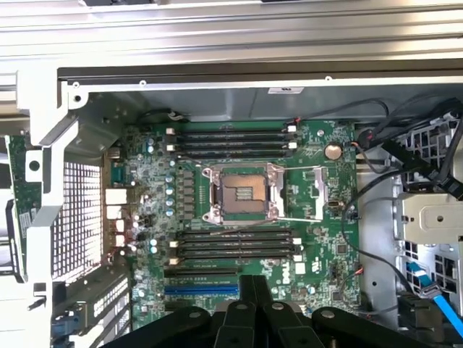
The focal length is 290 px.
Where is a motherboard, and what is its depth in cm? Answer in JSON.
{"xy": [226, 201], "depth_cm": 35.5}
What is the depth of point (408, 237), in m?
0.275
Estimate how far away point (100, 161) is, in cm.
32.6
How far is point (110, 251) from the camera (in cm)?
33.6
